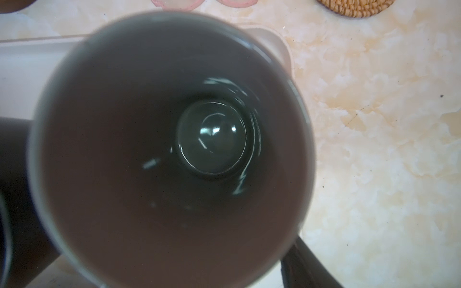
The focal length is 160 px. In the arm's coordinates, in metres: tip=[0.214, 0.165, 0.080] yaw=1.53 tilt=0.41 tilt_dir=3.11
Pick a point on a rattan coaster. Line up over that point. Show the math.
Rattan coaster: at (356, 11)
Going straight down, the gripper lands at: (231, 187)
Offset right in the image ≈ 0.119 m
Offset up in the image ≈ 0.159 m
Image right, in the arm's axes = (cos(yaw), sin(yaw)) = (cos(1.53), sin(1.53)) = (0.041, 0.999)
Image up, in the arm's axes = (-sin(yaw), cos(yaw)) = (-0.999, 0.041)
Move = offset right * image right + offset up * image up = 0.119 * (0.041, 0.999) + 0.159 * (-0.999, 0.041) = (-0.154, 0.125) m
Target = tip + move = (0.214, 0.165) + (-0.154, 0.125) = (0.060, 0.290) m
Distance to move = sqrt((-0.154)^2 + 0.125^2) = 0.198 m
Lined up to begin with (within 0.02 m)? 0.198 >= 0.02, so no
